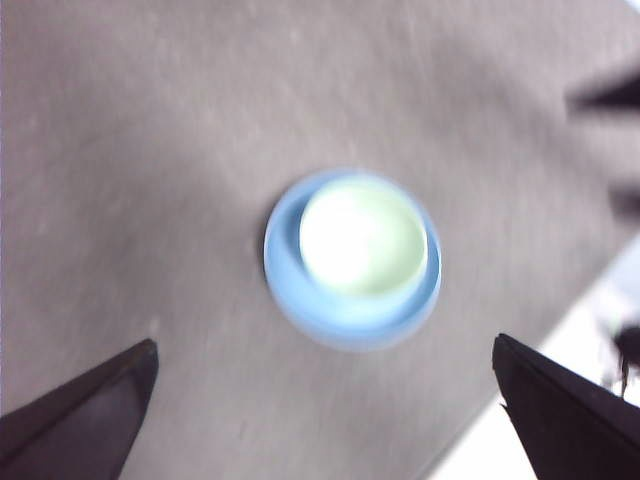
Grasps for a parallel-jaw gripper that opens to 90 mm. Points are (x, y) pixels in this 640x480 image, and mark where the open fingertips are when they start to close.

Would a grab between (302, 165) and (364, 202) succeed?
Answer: No

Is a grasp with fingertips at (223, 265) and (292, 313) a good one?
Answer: No

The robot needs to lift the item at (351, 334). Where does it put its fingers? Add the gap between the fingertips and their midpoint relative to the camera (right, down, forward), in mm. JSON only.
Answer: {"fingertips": [[362, 240], [402, 187]], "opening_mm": 88, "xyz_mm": [65, -32, 529]}

